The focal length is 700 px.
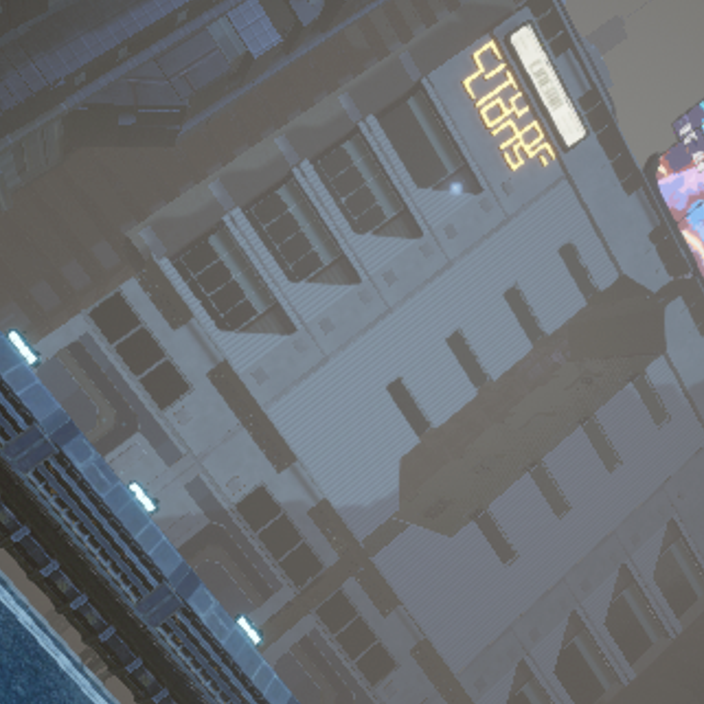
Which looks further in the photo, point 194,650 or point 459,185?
point 459,185

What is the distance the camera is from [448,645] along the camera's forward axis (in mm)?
51839

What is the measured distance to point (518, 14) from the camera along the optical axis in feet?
189

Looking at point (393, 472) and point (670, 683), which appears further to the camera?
point (670, 683)

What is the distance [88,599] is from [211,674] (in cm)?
449

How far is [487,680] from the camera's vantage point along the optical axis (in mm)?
52871

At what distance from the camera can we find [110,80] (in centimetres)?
4106

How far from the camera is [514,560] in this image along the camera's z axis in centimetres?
5452

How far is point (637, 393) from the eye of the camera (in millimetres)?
59735

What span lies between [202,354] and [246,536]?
12788 millimetres

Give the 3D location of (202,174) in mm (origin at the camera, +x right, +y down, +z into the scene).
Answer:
(-13258, -14951, 63569)

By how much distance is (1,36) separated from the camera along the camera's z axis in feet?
119

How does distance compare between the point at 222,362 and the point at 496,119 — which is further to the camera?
the point at 496,119

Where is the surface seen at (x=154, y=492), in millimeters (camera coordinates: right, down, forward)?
(-13116, 9418, 44649)

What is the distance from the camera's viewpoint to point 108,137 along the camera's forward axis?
4524 centimetres

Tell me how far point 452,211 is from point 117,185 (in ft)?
92.7

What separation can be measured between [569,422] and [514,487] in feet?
27.1

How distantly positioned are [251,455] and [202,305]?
1059cm

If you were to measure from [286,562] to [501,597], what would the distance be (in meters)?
18.0

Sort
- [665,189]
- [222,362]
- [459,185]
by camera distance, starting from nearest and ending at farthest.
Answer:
[222,362], [459,185], [665,189]

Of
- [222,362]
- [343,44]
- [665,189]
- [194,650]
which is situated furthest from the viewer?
[343,44]

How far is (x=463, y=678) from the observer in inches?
2051

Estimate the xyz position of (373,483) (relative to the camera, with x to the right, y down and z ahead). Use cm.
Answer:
(150, 987, 5066)
